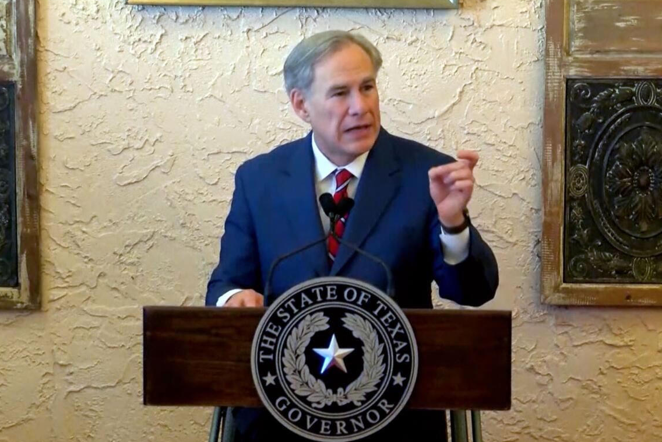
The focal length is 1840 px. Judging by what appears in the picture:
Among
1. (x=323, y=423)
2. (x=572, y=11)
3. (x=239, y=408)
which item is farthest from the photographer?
(x=572, y=11)

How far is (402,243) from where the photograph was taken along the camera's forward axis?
3.68 metres

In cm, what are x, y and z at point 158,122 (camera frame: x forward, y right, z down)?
(514, -48, -28)

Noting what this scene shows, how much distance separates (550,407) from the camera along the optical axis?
17.5ft

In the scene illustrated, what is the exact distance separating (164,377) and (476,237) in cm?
74

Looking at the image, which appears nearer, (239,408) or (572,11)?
(239,408)

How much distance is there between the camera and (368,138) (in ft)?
12.2

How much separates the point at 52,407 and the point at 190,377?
239 centimetres

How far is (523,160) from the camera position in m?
5.15

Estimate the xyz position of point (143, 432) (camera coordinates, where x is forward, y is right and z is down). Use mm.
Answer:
(5407, -552, 620)

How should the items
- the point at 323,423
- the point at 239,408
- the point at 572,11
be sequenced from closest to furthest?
the point at 323,423 < the point at 239,408 < the point at 572,11

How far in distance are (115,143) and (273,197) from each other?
4.42ft

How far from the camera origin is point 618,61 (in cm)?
503

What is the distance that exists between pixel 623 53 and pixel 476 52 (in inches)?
15.9

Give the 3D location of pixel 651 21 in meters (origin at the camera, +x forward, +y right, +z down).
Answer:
(5.03, 0.88, -0.54)

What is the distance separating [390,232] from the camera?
3681 mm

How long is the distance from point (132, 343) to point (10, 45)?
92 cm

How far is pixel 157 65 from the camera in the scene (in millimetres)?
5112

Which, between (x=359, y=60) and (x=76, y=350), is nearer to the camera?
(x=359, y=60)

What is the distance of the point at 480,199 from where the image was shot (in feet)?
17.0

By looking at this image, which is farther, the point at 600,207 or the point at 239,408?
the point at 600,207

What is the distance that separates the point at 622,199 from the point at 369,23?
0.87 m

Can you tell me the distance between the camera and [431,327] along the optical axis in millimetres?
2991
